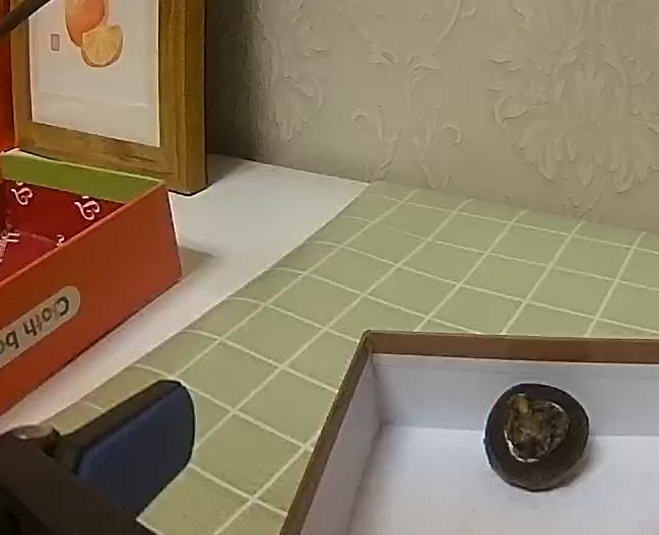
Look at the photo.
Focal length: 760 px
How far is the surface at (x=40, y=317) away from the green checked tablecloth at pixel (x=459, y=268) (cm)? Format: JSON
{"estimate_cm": 22.0}
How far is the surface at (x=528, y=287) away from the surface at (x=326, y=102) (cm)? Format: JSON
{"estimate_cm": 24.2}
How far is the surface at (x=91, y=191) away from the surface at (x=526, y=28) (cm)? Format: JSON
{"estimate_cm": 28.6}
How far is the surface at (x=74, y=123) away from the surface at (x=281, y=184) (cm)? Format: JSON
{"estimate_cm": 20.5}
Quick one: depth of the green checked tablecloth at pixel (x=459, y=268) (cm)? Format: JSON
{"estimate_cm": 40.7}
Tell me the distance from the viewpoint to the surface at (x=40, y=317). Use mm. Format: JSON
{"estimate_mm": 344}
